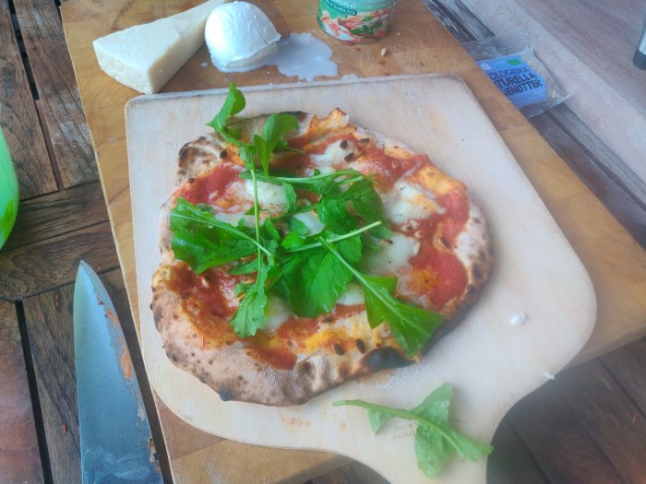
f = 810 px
### Please determine how far apart the pizza @ (312, 255) and the pizza crust @ (315, 364) are. Measure in inches.
Approximately 3.3 inches.

### width of the pizza crust @ (315, 364)? Measure in inches.
roughly 10.1 inches

### In this picture, how far from the camera is the pizza @ (312, 255)? Measure in inches.
24.6 inches, roughly.

### Would a 0.9 inches slot accommodate the kitchen knife @ (107, 392) widthwise? (yes/no)
no

### The loose arugula leaf on board @ (428, 430) length? Measure in inches.
close to 4.6 inches

### Estimate the pizza @ (312, 255)'s real width, not how big it looks in the image. Measure in inches.
Around 10.4 inches across.

### Width of the loose arugula leaf on board @ (428, 430) greater than 1 inch? (yes/no)
yes

